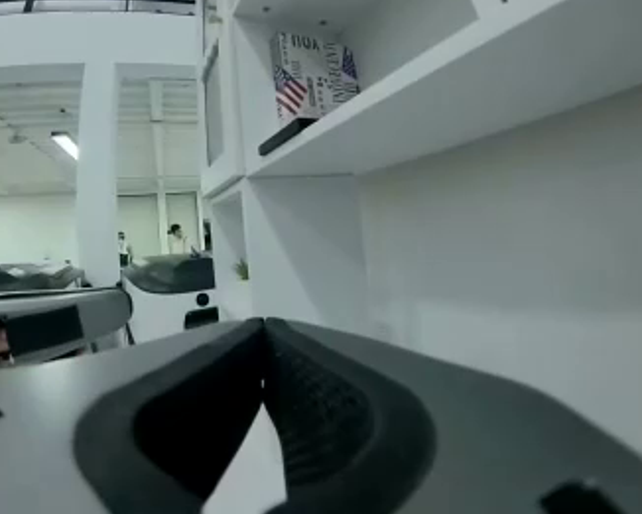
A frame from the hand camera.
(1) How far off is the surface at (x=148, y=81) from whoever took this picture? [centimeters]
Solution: 187 cm
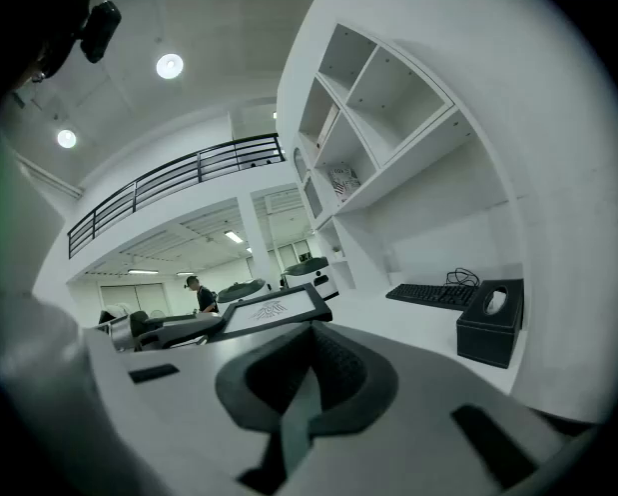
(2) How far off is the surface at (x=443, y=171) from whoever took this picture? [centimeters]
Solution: 43 cm
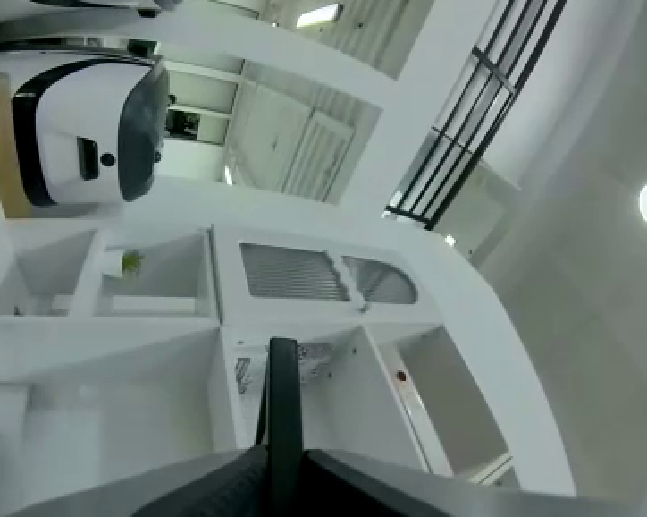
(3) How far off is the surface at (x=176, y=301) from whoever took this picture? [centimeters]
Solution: 69 cm
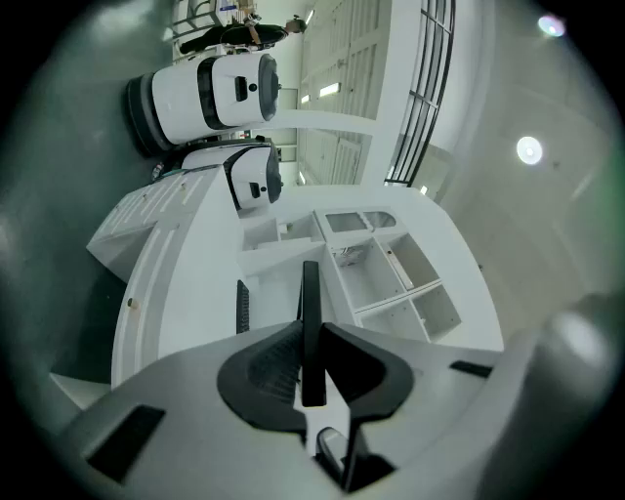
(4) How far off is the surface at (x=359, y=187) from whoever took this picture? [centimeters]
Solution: 218 cm
